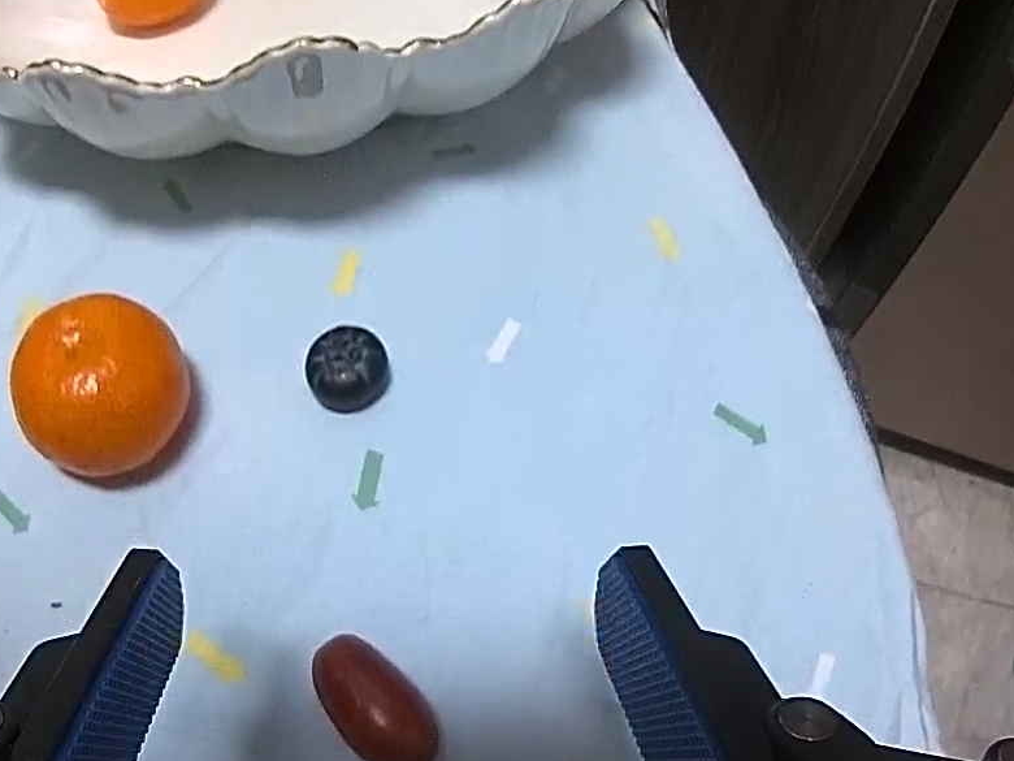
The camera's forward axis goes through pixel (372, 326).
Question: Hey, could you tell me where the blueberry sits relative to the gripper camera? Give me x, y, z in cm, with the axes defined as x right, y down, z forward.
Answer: [-1.0, 0.5, 19.8]

